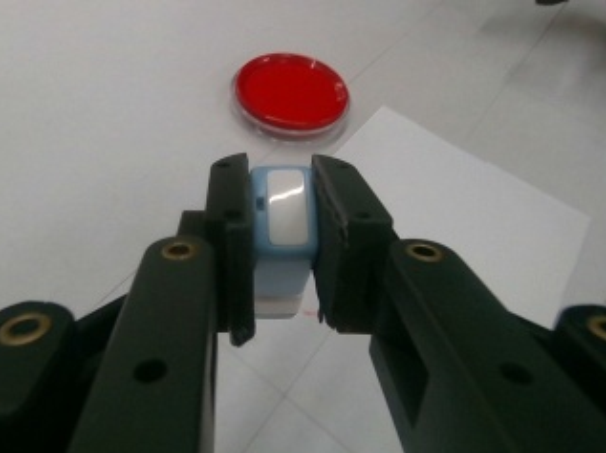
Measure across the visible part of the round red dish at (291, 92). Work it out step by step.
Actual size ~ 7.4 cm
Opposite edges: (236, 93), (346, 93)
Size in the image = 346 - 236 = 110 px
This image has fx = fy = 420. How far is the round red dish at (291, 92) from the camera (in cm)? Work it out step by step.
Distance from the camera = focal length * actual size / size in the image = 420 * 7.4 / 110 = 28.3 cm
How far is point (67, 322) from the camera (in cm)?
6.2
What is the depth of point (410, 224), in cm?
23.7
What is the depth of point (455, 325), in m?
0.060
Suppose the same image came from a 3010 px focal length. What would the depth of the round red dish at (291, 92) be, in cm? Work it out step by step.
Distance from the camera = focal length * actual size / size in the image = 3010 * 7.4 / 110 = 202.5 cm
